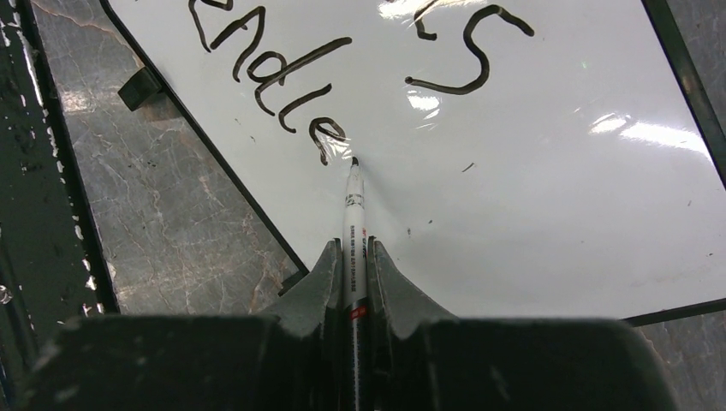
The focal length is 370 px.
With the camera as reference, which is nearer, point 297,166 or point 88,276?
point 297,166

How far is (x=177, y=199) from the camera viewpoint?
24.1 cm

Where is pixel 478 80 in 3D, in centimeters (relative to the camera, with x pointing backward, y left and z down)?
(-15.4, -4.9, -5.2)

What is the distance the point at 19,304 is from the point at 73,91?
13.4 cm

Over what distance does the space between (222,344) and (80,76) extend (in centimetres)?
26.3

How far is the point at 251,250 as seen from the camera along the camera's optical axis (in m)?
0.254

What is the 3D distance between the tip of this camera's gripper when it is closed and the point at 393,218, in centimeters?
5.3

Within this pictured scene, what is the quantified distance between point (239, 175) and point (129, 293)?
0.353 feet

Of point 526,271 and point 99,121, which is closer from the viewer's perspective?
point 526,271

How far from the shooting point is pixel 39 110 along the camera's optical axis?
21.9 centimetres

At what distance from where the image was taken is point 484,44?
0.482ft

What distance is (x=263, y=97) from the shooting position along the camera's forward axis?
0.634 feet

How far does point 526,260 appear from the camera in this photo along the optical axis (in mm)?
181

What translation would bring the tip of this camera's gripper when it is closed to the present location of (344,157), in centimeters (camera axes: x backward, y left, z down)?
(-4.3, 0.7, -4.2)

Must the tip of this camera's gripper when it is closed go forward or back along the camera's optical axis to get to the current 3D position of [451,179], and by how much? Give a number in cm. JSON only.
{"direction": "forward", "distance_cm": 2.7}

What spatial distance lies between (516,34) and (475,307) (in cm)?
13.8

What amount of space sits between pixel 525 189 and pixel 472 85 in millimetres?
53

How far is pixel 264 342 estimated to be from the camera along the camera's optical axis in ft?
0.109

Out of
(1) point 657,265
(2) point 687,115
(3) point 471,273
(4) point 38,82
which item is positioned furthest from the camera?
(4) point 38,82

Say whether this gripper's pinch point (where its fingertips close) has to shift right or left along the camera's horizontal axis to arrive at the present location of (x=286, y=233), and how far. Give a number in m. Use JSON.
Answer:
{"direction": "left", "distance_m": 0.045}

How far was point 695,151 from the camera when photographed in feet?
0.450

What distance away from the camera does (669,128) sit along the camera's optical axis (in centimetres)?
13.7

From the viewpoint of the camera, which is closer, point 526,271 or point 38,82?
point 526,271

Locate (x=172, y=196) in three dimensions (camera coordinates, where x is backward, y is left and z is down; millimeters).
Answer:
(-240, 123, -7)

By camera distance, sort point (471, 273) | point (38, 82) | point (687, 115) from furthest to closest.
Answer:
point (38, 82)
point (471, 273)
point (687, 115)

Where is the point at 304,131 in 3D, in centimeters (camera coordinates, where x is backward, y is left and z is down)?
(-19.4, 3.0, -3.9)

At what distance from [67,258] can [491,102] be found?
26.0cm
